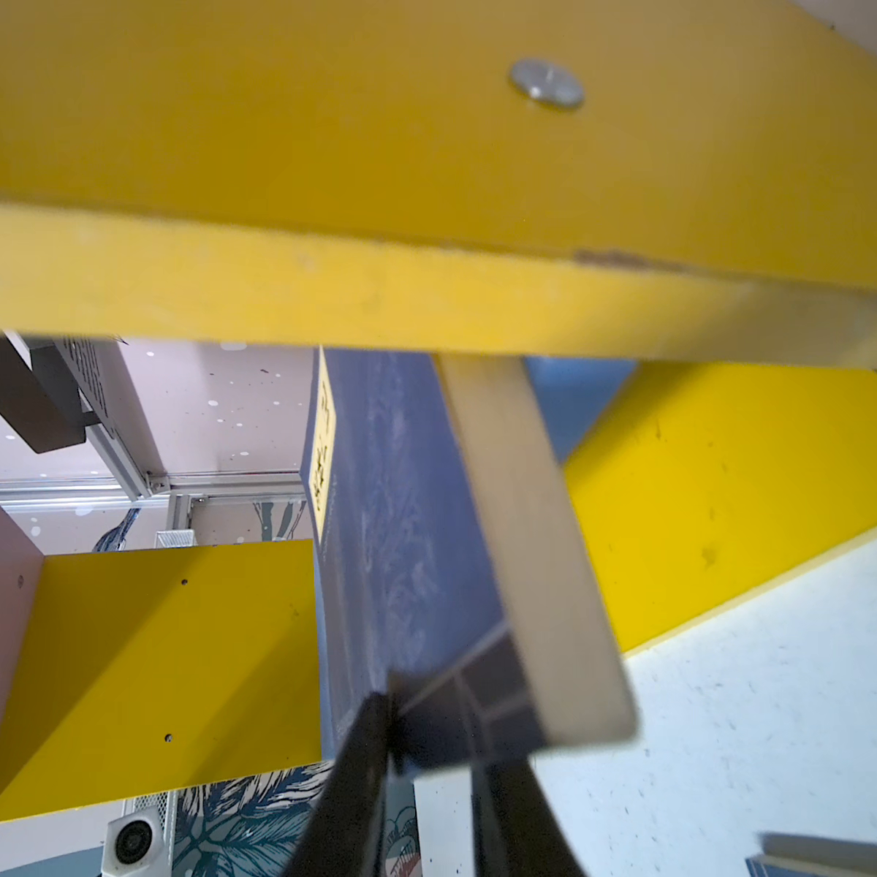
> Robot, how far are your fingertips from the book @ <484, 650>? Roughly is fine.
approximately 5 centimetres
